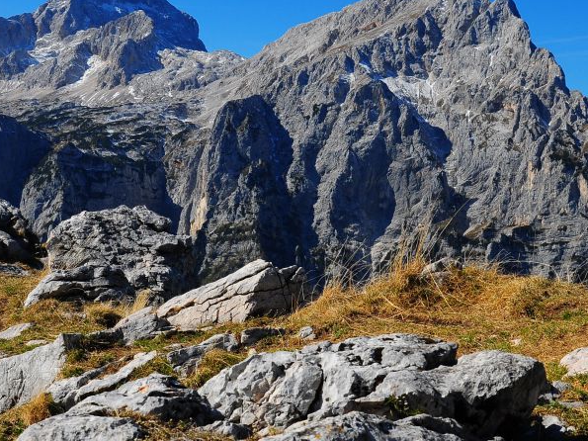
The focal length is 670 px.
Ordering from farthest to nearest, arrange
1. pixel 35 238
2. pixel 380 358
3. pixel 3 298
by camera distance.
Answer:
pixel 35 238
pixel 3 298
pixel 380 358

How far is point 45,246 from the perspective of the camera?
25524 millimetres

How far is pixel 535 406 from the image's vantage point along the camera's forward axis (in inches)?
310

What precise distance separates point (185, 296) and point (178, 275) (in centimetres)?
727

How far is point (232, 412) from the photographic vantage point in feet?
24.7

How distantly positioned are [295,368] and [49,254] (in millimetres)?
17726

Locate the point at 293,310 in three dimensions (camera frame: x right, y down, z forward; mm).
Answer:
(-19, 1920, 14052)

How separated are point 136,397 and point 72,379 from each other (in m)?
3.83

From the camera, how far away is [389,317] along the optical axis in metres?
13.0

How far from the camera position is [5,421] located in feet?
30.7

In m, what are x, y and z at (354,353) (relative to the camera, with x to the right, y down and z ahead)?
(0.72, 1.60, 7.93)

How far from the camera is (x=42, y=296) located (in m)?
17.3

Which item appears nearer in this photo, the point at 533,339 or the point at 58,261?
the point at 533,339

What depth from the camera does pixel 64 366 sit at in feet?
37.1

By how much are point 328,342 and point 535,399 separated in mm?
3175

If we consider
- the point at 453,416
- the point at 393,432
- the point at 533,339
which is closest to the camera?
the point at 393,432

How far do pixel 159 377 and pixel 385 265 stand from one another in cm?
724

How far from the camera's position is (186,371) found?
9926 millimetres

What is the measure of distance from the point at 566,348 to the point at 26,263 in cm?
2012

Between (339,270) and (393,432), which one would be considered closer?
(393,432)

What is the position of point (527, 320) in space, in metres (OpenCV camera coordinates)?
(4.51, 1.94, 12.73)

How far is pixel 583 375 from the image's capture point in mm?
9728

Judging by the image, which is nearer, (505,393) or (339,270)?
(505,393)
